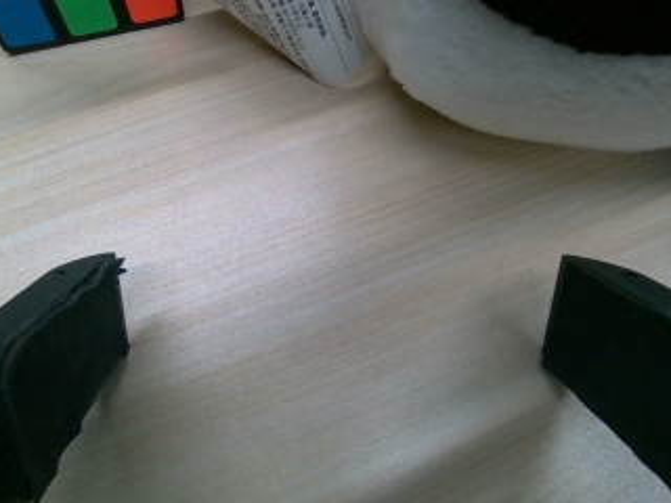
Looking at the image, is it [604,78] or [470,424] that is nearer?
[604,78]

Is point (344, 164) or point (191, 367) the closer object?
point (191, 367)

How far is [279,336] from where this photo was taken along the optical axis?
0.10 meters

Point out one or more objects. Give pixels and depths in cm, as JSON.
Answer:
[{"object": "printed tag", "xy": [300, 36], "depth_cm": 12.0}, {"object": "panda", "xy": [583, 95], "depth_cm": 7.8}]

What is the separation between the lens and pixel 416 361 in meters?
0.10

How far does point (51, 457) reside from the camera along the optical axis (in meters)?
0.06

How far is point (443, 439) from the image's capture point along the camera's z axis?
0.09 meters

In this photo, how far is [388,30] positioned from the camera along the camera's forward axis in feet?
0.30

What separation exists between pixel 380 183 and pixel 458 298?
0.116 feet

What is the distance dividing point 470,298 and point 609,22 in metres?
0.06

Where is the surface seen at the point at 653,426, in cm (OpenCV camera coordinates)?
(4.7, 2.6, 7.1)

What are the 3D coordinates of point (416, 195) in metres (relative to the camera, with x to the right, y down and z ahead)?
(0.020, -0.014, 0.119)

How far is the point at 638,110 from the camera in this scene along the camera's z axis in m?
0.08

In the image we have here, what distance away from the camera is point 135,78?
131 millimetres

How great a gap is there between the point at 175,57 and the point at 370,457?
0.405 ft

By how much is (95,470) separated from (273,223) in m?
0.07

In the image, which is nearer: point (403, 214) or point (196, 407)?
point (196, 407)

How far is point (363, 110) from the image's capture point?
0.429ft
